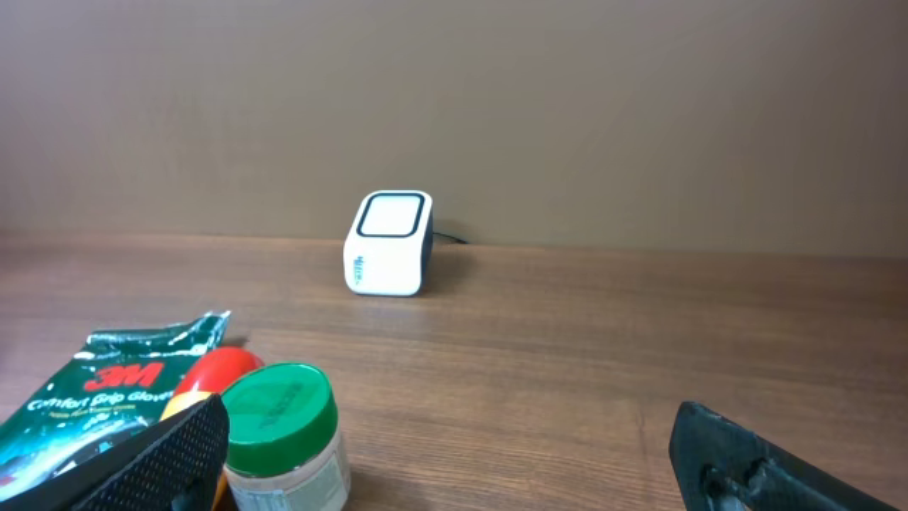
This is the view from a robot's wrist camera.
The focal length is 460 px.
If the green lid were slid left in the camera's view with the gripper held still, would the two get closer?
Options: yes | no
no
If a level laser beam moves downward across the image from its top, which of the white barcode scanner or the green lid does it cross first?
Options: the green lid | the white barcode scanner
the white barcode scanner
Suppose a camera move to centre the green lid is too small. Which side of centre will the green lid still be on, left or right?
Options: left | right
left
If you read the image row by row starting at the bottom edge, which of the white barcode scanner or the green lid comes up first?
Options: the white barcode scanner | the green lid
the green lid
